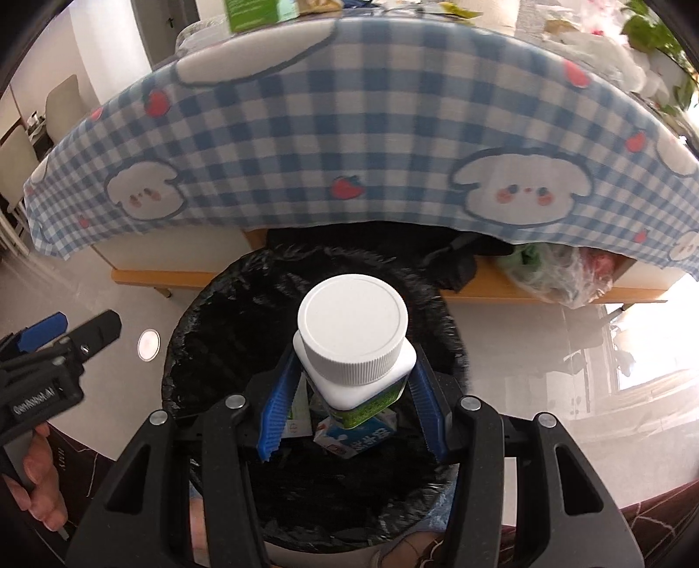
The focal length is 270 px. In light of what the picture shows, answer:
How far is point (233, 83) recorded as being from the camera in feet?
0.369

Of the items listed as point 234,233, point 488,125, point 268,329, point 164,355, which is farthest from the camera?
point 164,355

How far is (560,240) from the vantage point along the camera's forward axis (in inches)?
8.19

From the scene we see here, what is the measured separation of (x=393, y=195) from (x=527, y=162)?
10.3 centimetres

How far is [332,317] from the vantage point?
0.088 metres

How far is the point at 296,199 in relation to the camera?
199mm

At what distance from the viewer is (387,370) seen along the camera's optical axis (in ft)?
0.295

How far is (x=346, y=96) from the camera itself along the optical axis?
0.124 metres

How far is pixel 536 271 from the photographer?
0.960 ft

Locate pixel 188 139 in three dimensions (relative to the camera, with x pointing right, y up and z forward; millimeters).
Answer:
(-120, 103, 144)

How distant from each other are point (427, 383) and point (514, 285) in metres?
0.310

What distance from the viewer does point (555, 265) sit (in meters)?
0.263

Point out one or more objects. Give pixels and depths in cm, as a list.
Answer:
- black-lined bin (209, 301): 24.6 cm
- tablecloth (349, 144): 15.5 cm
- white-capped bottle (354, 344): 8.1 cm

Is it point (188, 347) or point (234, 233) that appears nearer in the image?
point (188, 347)

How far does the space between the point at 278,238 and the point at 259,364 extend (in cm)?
18.7

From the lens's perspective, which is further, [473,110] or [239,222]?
[239,222]

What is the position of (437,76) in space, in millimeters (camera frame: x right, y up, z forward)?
(43, 111, 107)

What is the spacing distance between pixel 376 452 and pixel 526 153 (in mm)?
378
